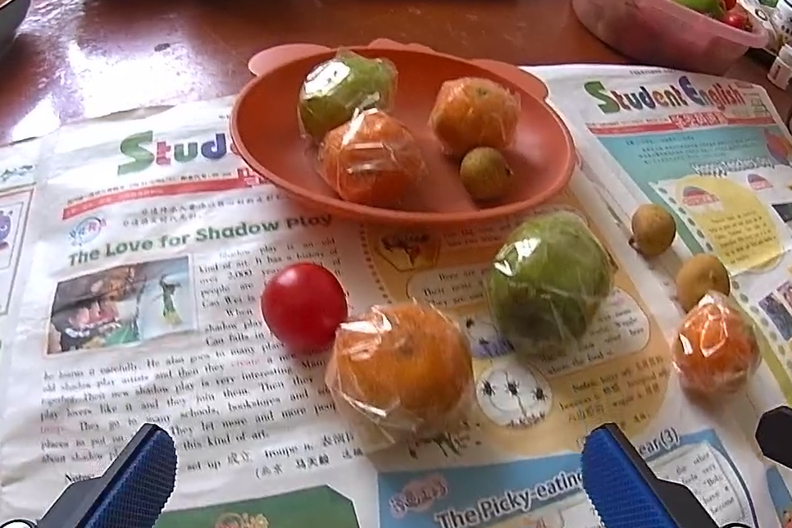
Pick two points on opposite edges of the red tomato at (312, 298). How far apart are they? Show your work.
Physical size ≈ 2.7 cm
Edge pixels: (275, 336), (334, 277)
Size in pixels = √((334 - 275)² + (336 - 277)²) = 83 px
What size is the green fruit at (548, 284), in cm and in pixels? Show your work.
Physical size ≈ 3.9 cm
Edge pixels: (506, 242), (588, 324)
Size in pixels = √((588 - 506)² + (324 - 242)²) = 116 px
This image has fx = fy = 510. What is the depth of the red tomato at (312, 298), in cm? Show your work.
Depth = focal length · physical size / size in pixels = 510 · 2.7 / 83 = 16.6 cm
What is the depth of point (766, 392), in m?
0.174
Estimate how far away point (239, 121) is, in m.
0.206
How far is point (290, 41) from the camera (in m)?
0.311
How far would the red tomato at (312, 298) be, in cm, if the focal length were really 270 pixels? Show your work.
Depth = focal length · physical size / size in pixels = 270 · 2.7 / 83 = 8.8 cm
